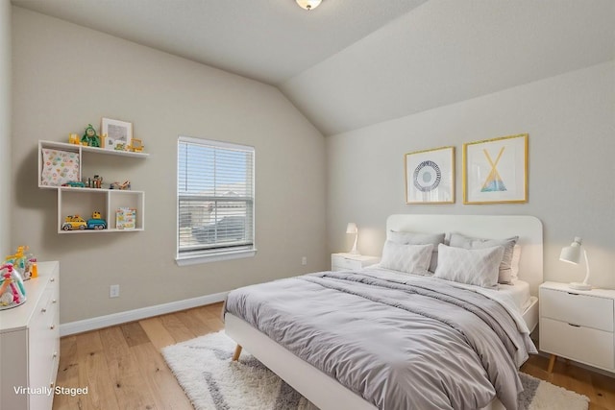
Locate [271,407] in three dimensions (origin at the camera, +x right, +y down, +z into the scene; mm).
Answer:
(-213, 1198, 1815)

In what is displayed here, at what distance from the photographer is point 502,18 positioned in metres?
2.42

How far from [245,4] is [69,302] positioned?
309 centimetres

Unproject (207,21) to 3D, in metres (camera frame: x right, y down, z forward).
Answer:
(-0.91, -1.67, 2.80)

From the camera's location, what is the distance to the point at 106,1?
2.55m

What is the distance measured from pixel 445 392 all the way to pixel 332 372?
495 millimetres

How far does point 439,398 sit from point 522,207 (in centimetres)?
233

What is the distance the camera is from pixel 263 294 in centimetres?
222

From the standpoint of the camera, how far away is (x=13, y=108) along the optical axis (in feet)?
8.45

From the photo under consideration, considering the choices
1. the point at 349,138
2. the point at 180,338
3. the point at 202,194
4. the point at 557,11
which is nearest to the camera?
the point at 557,11

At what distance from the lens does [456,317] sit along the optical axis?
5.67 feet

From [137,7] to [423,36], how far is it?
2.52 m

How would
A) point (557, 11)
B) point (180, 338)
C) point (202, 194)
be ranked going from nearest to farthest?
point (557, 11) < point (180, 338) < point (202, 194)

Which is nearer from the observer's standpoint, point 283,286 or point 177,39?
point 283,286

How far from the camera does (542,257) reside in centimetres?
268

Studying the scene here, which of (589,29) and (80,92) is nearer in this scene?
(589,29)

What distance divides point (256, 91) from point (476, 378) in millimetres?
3833

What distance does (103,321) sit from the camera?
2.98m

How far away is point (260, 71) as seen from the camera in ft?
12.5

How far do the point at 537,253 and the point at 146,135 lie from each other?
12.9 ft

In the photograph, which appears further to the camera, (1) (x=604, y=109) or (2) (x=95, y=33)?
(2) (x=95, y=33)

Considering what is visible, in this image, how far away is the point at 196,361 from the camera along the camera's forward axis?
7.68 feet

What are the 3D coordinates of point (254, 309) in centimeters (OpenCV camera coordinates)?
(-36, 71, 210)
